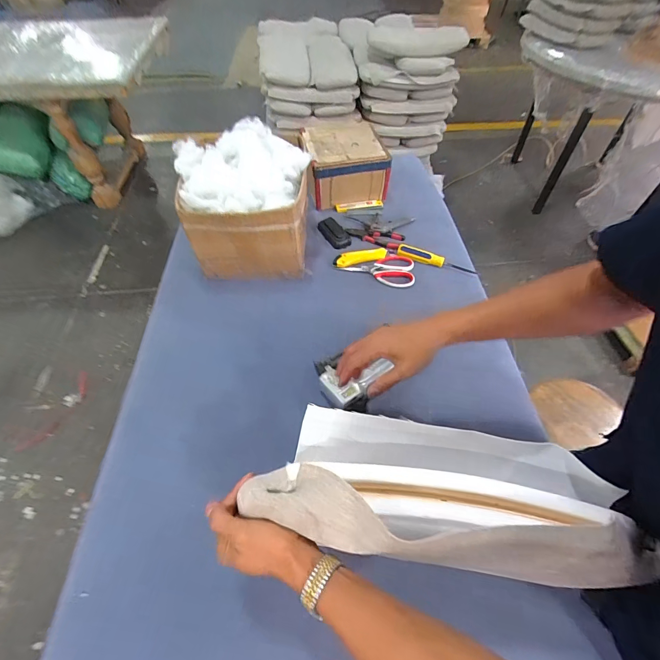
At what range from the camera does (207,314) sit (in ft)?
2.40

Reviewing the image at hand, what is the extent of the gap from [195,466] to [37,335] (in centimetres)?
160.0

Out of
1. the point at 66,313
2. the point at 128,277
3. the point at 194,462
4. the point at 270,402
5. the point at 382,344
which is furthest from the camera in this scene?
the point at 128,277

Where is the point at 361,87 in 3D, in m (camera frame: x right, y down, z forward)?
(0.150, -1.138, 1.632)

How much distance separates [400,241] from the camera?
0.91 m

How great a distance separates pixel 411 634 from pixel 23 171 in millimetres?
2822

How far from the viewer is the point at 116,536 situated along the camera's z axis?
51.2cm

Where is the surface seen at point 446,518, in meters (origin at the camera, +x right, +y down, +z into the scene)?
(0.114, 0.183, 0.338)

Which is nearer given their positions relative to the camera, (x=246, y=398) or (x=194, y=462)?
(x=194, y=462)

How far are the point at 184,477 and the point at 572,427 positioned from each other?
37.13 inches

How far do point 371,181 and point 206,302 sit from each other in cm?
55.1

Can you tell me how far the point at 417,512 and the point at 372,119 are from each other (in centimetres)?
180.5

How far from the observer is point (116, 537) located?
512mm

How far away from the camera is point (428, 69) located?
1506 mm

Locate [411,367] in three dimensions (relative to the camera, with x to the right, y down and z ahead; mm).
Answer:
(105, 48, 445)

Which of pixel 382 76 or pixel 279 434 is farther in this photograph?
pixel 382 76

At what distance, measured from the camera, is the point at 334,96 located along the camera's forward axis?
161.5 cm

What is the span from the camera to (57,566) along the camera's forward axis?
3.668ft

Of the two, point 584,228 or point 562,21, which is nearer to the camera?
point 562,21

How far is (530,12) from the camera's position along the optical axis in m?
1.57

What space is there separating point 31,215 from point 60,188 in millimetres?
243

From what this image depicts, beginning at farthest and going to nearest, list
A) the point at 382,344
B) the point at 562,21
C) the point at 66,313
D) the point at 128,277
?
the point at 128,277 → the point at 66,313 → the point at 562,21 → the point at 382,344

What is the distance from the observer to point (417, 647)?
0.28 meters
